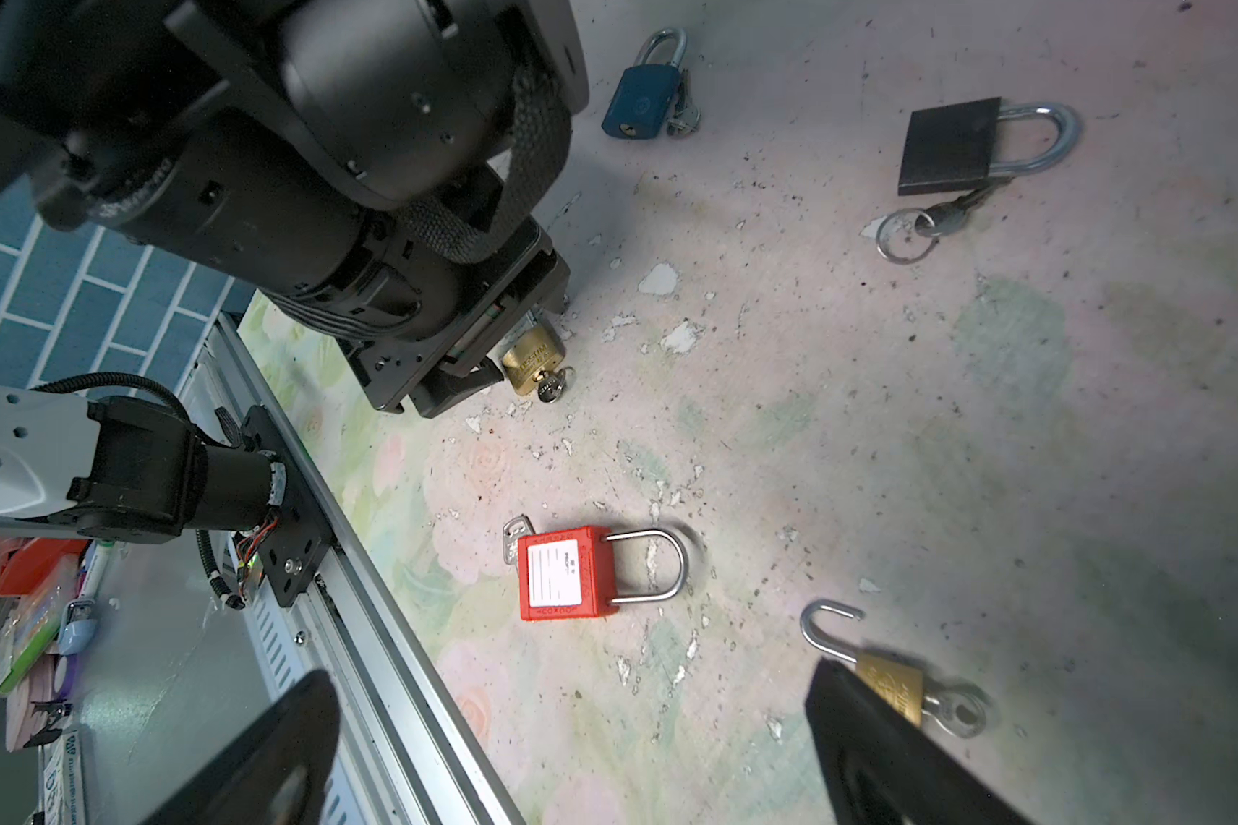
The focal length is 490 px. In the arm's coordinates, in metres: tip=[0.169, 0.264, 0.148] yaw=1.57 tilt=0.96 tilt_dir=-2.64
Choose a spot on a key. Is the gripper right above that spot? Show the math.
Key: at (549, 386)
Spot straight below the gripper: (750, 638)
Offset right in the image ≈ -0.097 m
Offset up in the image ≈ 0.123 m
Image right, in the arm's axes = (cos(yaw), sin(yaw)) = (cos(1.57), sin(1.57)) = (0.001, 1.000)
Image up, in the arm's axes = (-sin(yaw), cos(yaw)) = (-1.000, 0.001)
Move = offset right × image right + offset up × image up = -0.097 × (0.001, 1.000) + 0.123 × (-1.000, 0.001) = (-0.123, -0.097) m
Target = tip + move = (0.169, 0.264) + (-0.123, -0.097) = (0.046, 0.167) m
Length of the move = √((-0.123)² + (-0.097)²) = 0.157 m
Lined up (within 0.02 m)? 0.157 ≥ 0.02, so no
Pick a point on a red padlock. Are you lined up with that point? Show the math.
Red padlock: at (562, 573)
Spot straight below the gripper: (750, 638)
Offset right in the image ≈ -0.078 m
Offset up in the image ≈ 0.025 m
Image right, in the arm's axes = (cos(yaw), sin(yaw)) = (cos(1.57), sin(1.57)) = (0.001, 1.000)
Image up, in the arm's axes = (-sin(yaw), cos(yaw)) = (-1.000, 0.001)
Move = offset right × image right + offset up × image up = -0.078 × (0.001, 1.000) + 0.025 × (-1.000, 0.001) = (-0.025, -0.078) m
Target = tip + move = (0.169, 0.264) + (-0.025, -0.078) = (0.144, 0.186) m
Length of the move = √((-0.025)² + (-0.078)²) = 0.082 m
Lined up (within 0.02 m)? 0.082 ≥ 0.02, so no
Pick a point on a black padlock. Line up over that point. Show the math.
Black padlock: at (946, 146)
Spot straight below the gripper: (750, 638)
Offset right in the image ≈ 0.099 m
Offset up in the image ≈ 0.169 m
Image right, in the arm's axes = (cos(yaw), sin(yaw)) = (cos(1.57), sin(1.57)) = (0.001, 1.000)
Image up, in the arm's axes = (-sin(yaw), cos(yaw)) = (-1.000, 0.001)
Move = offset right × image right + offset up × image up = 0.099 × (0.001, 1.000) + 0.169 × (-1.000, 0.001) = (-0.169, 0.099) m
Target = tip + move = (0.169, 0.264) + (-0.169, 0.099) = (0.000, 0.363) m
Length of the move = √((-0.169)² + 0.099²) = 0.196 m
Lined up to begin with (within 0.02 m)? 0.196 ≥ 0.02, so no
